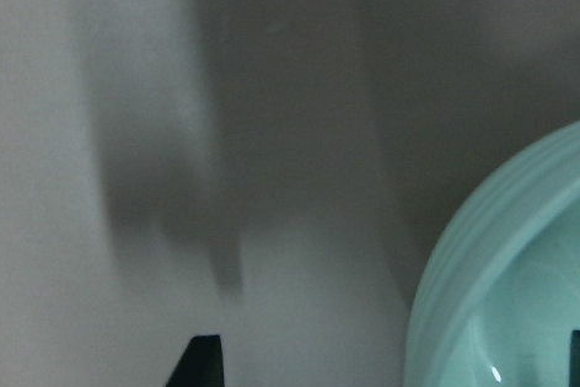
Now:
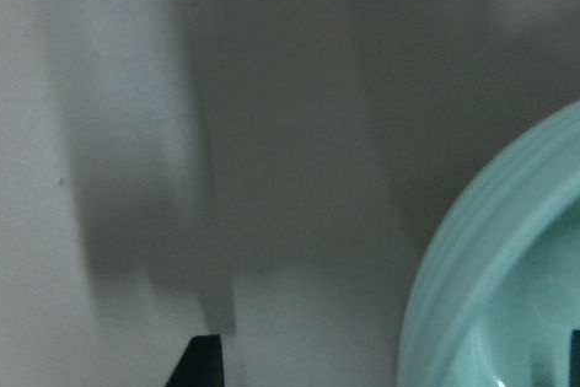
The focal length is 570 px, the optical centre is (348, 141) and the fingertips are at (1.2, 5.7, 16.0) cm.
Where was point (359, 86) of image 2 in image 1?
[368, 105]
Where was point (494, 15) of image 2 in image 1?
[490, 46]
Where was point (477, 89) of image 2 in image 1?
[475, 110]
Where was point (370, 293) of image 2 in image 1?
[376, 287]
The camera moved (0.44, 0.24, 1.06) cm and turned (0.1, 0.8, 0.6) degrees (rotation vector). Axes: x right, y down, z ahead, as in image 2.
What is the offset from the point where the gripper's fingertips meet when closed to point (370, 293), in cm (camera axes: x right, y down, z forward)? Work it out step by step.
In image 1: (376, 287)
Lens distortion: small
With the camera's turn undone = (376, 287) rotated by (-0.1, -0.8, -0.6) degrees = (370, 288)
Shift in y = 288 - 293 = -5 px, too small to triangulate
Estimated depth ≈ 16.3 cm
Right of the camera = (x - centre x) · depth / focal length = (370 - 348) · 16.3 / 570 = 0.6 cm
Down from the camera = (y - centre y) · depth / focal length = (293 - 141) · 16.3 / 570 = 4.3 cm
Offset = (right, down, depth) - fingertips = (0.6, 4.3, 16.3) - (1.2, 5.7, 16.0) = (-0.6, -1.4, 0.3) cm
Between the fingers? maybe
